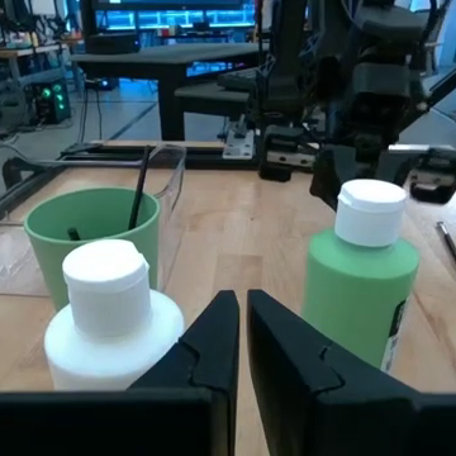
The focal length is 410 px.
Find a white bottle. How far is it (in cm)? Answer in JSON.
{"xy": [118, 327], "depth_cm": 13.3}
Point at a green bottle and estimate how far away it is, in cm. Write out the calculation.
Pixel: (364, 260)
Endpoints: (308, 254), (411, 283)
Size in the image = √((411 − 308)² + (283 − 254)²) = 107 px
True size ≈ 4.6 cm
Depth = focal length × true size / size in the image = 410 × 4.6 / 107 = 17.6 cm
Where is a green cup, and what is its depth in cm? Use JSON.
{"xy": [93, 209], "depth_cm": 30.0}
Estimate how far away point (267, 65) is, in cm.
62.6
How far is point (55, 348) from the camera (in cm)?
13.7
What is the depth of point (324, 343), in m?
0.074
